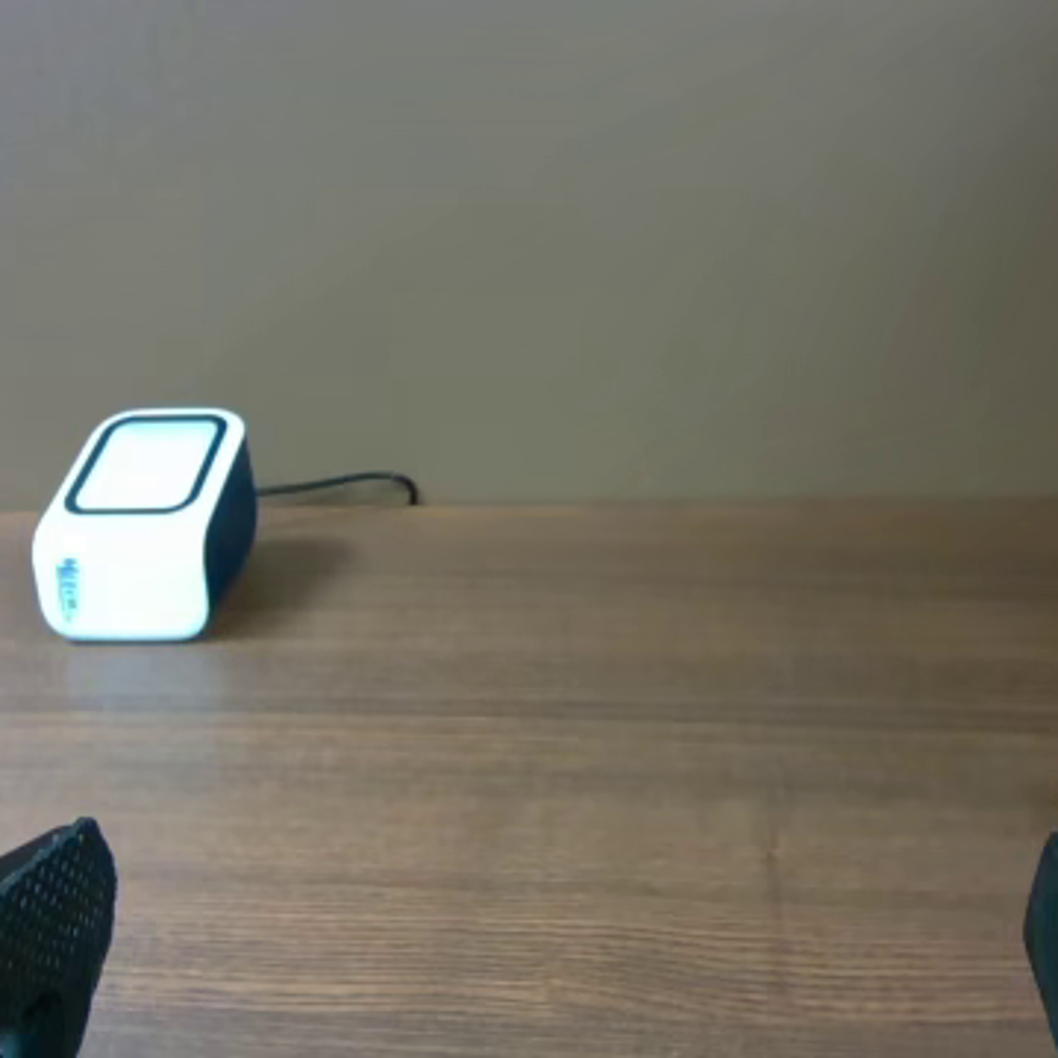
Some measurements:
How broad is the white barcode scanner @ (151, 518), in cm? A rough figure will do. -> 11 centimetres
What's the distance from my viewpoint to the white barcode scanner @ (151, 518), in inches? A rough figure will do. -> 19 inches
